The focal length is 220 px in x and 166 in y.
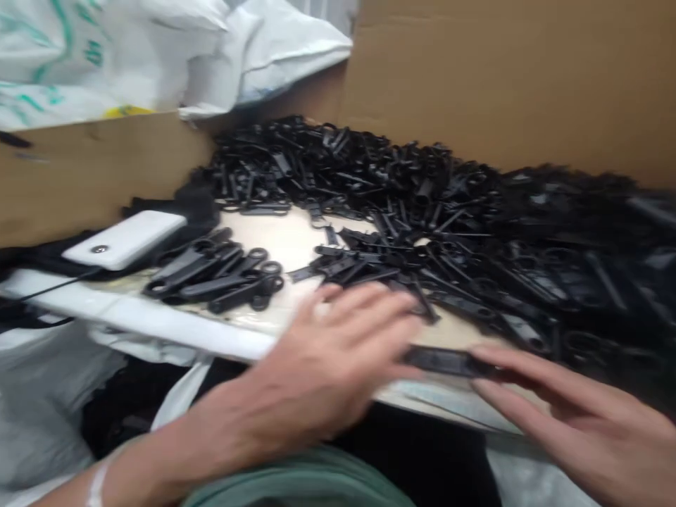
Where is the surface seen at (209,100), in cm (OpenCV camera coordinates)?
(-24.5, -38.4, 39.5)

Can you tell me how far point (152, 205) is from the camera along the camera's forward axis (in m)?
0.37

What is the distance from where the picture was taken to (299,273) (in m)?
0.32

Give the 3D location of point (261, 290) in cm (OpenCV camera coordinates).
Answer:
(-9.8, 6.3, 26.9)

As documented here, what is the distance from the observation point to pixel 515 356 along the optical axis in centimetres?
16.2

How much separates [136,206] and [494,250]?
1.933 feet

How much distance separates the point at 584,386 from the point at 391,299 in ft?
0.40

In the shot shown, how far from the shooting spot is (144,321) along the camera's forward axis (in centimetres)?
20.5

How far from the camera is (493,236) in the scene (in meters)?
0.41

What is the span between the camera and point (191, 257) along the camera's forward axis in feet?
0.87

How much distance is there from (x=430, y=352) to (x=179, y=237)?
0.36 meters

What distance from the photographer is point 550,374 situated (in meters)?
0.15

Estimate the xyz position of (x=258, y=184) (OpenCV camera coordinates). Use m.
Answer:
(-0.171, -0.193, 0.450)

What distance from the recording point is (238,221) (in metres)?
0.40

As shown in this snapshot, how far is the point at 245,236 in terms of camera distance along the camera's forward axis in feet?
1.21
